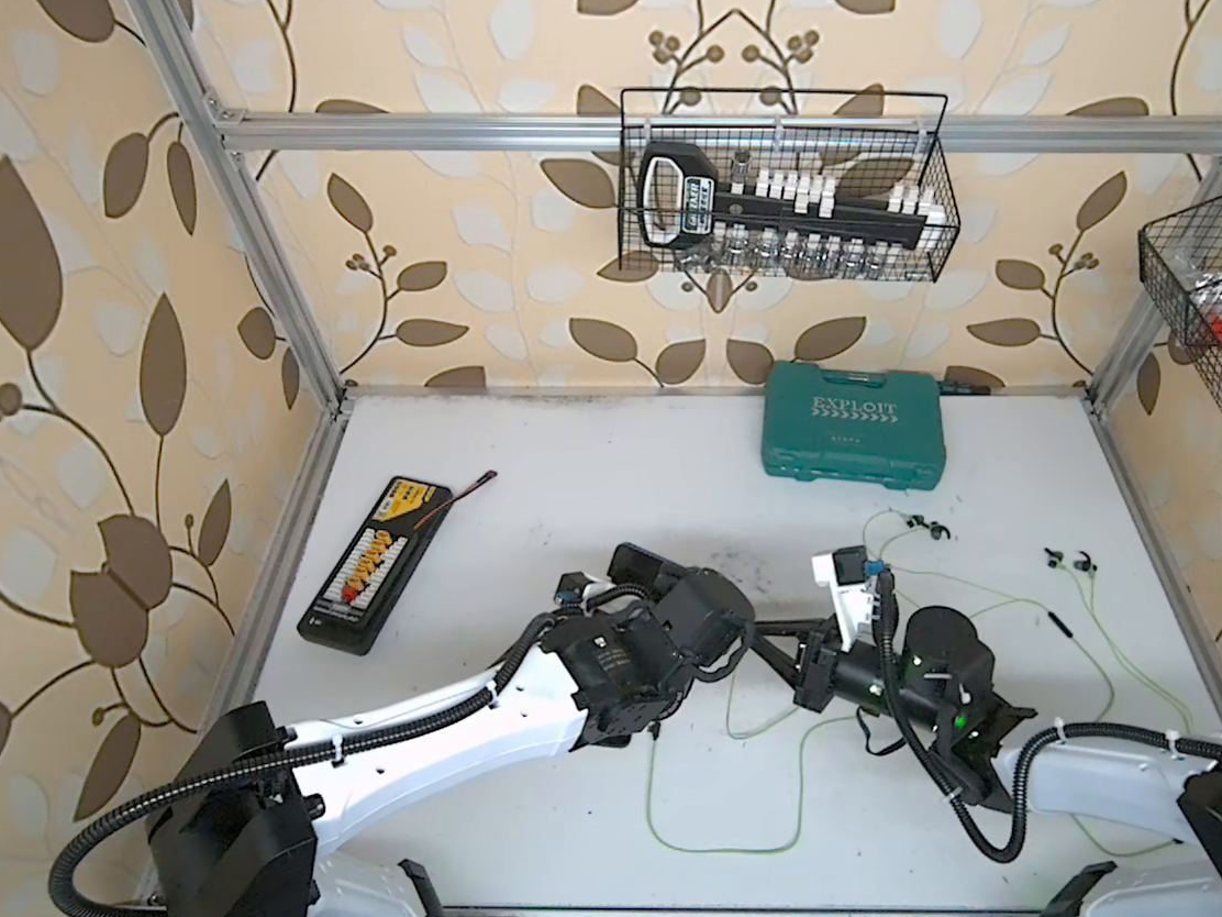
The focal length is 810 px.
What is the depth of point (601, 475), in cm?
114.2
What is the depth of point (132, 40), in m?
0.84
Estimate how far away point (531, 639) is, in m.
0.55
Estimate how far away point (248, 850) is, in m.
0.41
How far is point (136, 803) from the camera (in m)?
0.40
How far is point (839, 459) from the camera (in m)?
1.09
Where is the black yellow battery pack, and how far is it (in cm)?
(355, 604), 95.9 cm
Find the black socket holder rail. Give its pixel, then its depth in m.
(764, 216), 0.852 m
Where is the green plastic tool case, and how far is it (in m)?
(889, 430), 1.127 m
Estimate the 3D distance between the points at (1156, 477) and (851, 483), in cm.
46.2
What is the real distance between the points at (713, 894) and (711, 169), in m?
0.73
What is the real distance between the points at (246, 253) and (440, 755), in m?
0.84
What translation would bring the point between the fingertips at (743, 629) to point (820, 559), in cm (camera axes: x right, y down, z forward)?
6.6, -7.6, -5.7
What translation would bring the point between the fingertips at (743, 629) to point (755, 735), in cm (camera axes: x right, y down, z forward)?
2.2, 13.5, 9.2
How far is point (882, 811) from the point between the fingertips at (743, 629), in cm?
25.1
